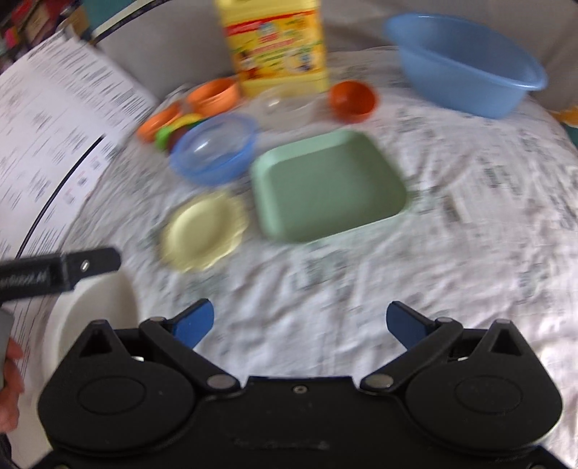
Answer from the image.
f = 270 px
Is the spot at pixel (285, 248) farther from the camera than the spot at pixel (391, 315), or is it the other way around? spot at pixel (285, 248)
Looking at this photo, what's the depth of the spot at pixel (113, 161)? Measure in centimetres. Leave out the unit. 43.6
How do the spot at pixel (122, 237) and the spot at pixel (495, 247) compare, which is closer to the camera? spot at pixel (495, 247)
